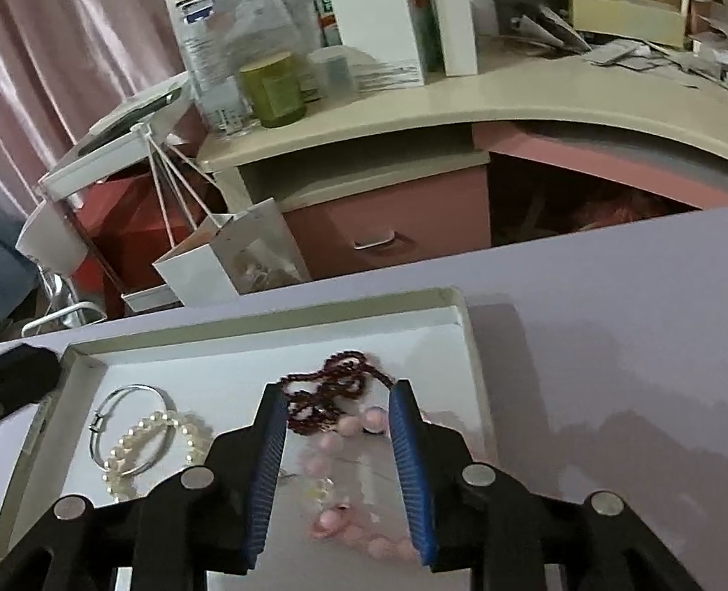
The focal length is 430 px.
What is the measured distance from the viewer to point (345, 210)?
0.632m

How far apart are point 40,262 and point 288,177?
404 millimetres

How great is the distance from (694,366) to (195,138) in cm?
65.4

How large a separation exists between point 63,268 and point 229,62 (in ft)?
1.293

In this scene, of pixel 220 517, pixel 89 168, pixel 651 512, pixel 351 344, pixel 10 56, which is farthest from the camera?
pixel 10 56

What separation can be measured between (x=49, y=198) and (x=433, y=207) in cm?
58.6

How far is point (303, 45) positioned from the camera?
21.33 inches

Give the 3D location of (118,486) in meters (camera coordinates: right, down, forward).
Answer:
(-0.147, 0.117, 0.212)

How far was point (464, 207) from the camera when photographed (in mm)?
649

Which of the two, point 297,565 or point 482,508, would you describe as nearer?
point 482,508

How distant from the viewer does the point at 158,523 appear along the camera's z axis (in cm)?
6.2

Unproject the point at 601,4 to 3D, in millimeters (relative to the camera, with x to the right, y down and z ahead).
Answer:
(411, -485, 523)

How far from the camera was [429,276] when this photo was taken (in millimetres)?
285

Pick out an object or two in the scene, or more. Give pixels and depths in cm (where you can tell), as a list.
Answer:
- tray [270, 333]: 26.4 cm
- dark red necklace [332, 385]
- pink bead bracelet [360, 532]
- pearls [144, 435]: 24.0 cm

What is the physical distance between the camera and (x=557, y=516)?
0.234 feet

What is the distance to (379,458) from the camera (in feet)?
0.666

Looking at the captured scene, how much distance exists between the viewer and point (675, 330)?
0.676 feet

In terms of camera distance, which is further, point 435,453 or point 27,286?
point 27,286
